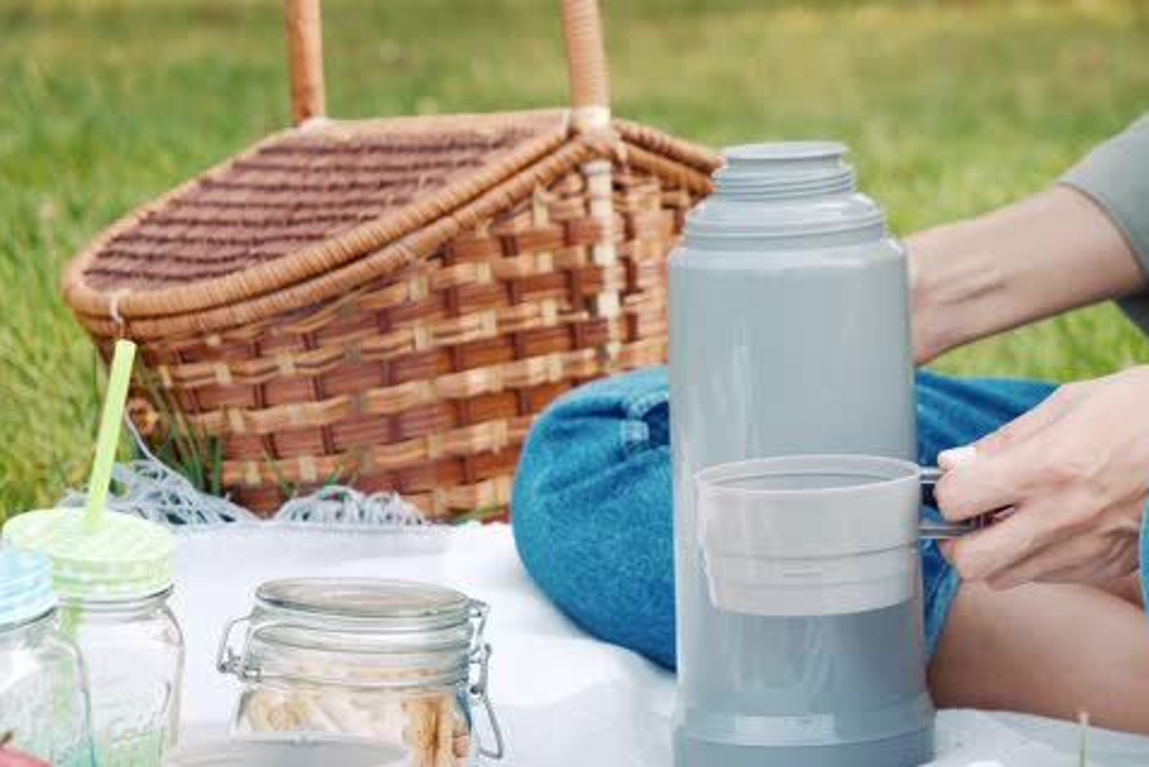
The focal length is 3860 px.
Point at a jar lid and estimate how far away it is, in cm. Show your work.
Location: (364, 619)
Opposite edges: (253, 614), (481, 623)
Size in pixels = √((481 − 253)² + (623 − 614)²) = 228 px
Physical size ≈ 10.5 cm
Distance from the camera = focal length × physical size ÷ size in pixels = 3860 × 10.5 ÷ 228 = 177.8 cm
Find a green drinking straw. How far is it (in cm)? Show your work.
Location: (109, 433)
Opposite edges: (90, 530), (128, 340)
Size in pixels = √((128 − 90)² + (530 − 340)²) = 194 px
Physical size ≈ 8.4 cm
Distance from the camera = focal length × physical size ÷ size in pixels = 3860 × 8.4 ÷ 194 = 167.1 cm
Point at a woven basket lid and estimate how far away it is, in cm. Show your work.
Location: (301, 207)
Opposite edges: (70, 289), (566, 116)
Size in pixels = √((566 − 70)² + (289 − 116)²) = 525 px
Physical size ≈ 35.8 cm
Distance from the camera = focal length × physical size ÷ size in pixels = 3860 × 35.8 ÷ 525 = 263.2 cm
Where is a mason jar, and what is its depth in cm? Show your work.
Location: (368, 669)
Opposite edges: (222, 633), (486, 698)
Size in pixels = √((486 − 222)² + (698 − 633)²) = 272 px
Physical size ≈ 12.4 cm
Distance from the camera = focal length × physical size ÷ size in pixels = 3860 × 12.4 ÷ 272 = 176.0 cm
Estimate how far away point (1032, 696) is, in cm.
199.0
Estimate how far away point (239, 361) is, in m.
2.496
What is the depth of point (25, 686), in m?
1.613
